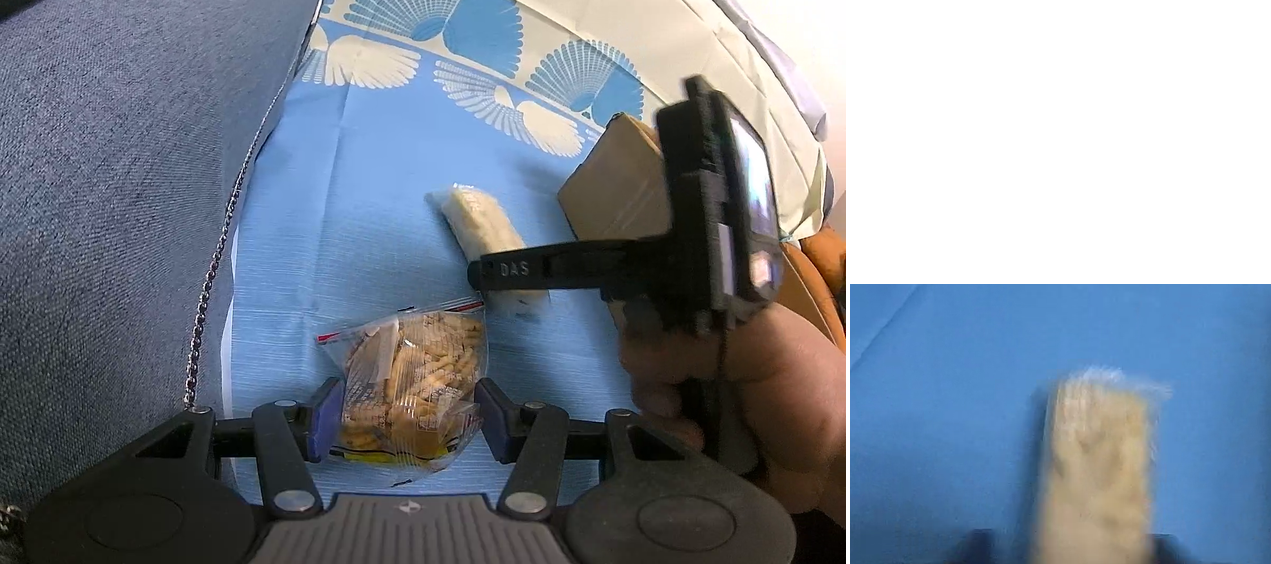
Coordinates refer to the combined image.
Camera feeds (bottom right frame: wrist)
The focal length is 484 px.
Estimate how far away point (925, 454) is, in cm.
19.2
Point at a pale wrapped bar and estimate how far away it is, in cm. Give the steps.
Location: (1093, 500)
Endpoints: (1035, 510), (1151, 512)
Apparent size = √((1151 − 1035)² + (512 − 510)²) = 116 px
Real size ≈ 3.5 cm
Depth = focal length × real size ÷ apparent size = 484 × 3.5 ÷ 116 = 14.6 cm
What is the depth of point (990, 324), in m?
0.24
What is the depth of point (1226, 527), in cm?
18.4
